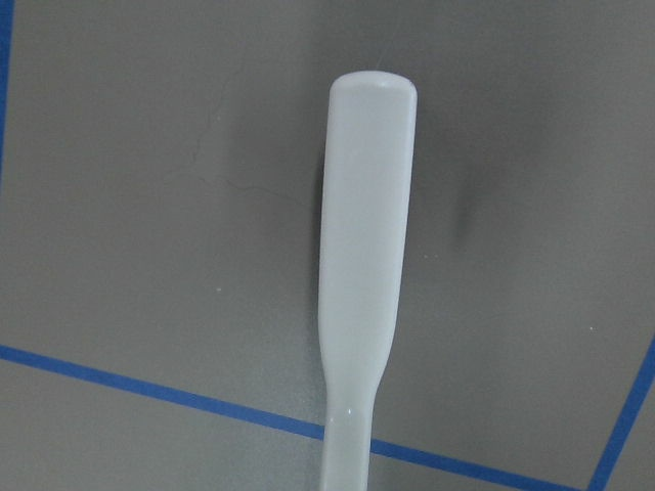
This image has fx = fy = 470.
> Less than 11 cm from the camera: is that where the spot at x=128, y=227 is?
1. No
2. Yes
1
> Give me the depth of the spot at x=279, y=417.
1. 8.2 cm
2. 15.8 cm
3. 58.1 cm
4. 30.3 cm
4
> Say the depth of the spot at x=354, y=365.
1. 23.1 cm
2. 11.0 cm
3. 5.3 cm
1
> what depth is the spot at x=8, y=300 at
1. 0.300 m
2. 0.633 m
1
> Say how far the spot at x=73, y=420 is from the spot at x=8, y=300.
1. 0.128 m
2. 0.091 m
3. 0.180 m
2
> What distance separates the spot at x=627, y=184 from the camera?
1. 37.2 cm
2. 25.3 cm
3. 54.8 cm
2
